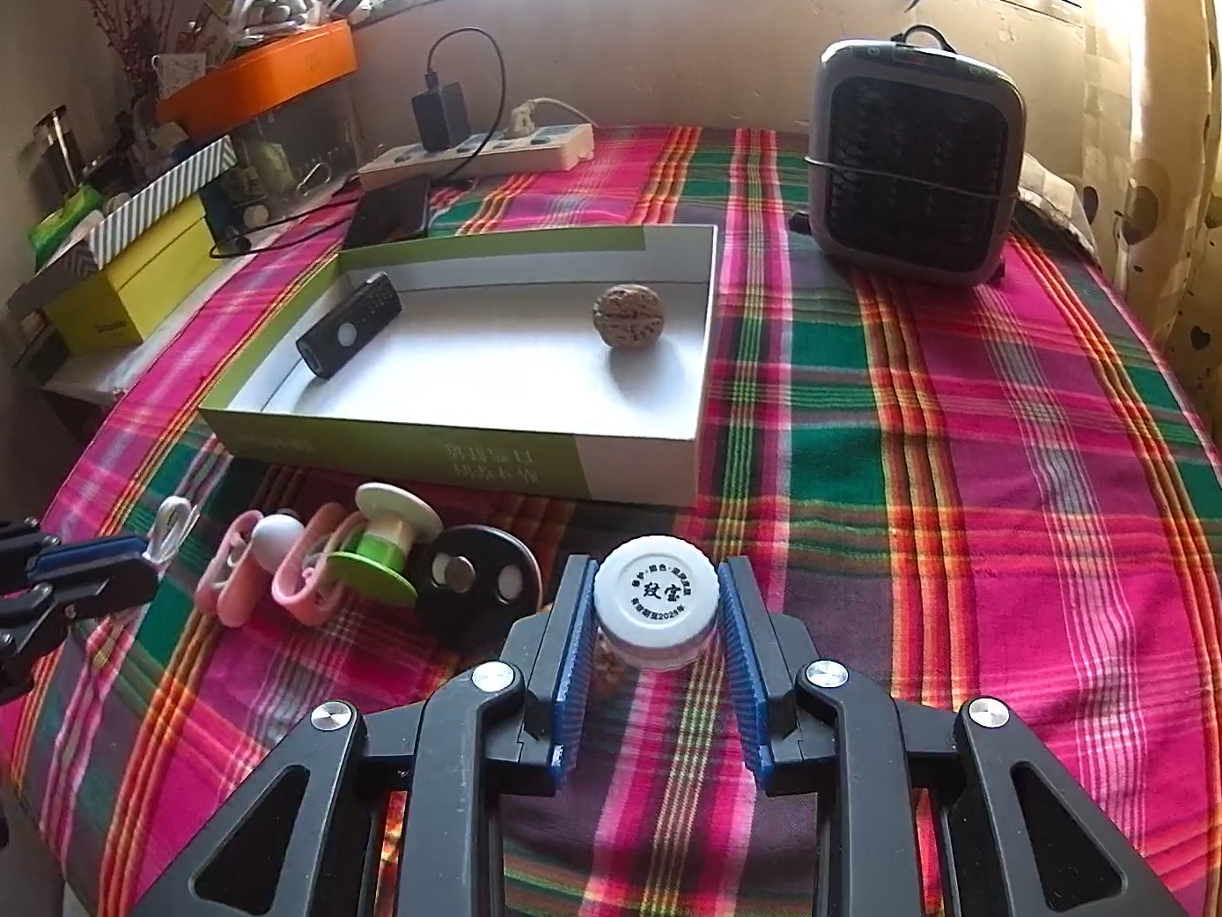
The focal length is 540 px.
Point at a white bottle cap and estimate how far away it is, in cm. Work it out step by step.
Position in the image: (658, 590)
Opposite edges: (656, 536), (656, 669)
Size in the image = 669 − 536 = 133 px
Actual size ≈ 2.9 cm
Distance from the camera = focal length × actual size / size in the image = 540 × 2.9 / 133 = 11.8 cm
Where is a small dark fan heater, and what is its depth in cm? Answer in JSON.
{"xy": [917, 133], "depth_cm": 21.6}
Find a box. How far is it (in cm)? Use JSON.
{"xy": [491, 383], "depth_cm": 24.1}
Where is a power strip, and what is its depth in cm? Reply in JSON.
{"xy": [555, 149], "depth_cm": 42.5}
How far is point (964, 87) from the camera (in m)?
0.190
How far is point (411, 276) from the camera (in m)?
0.302
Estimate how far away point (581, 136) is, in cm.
45.0
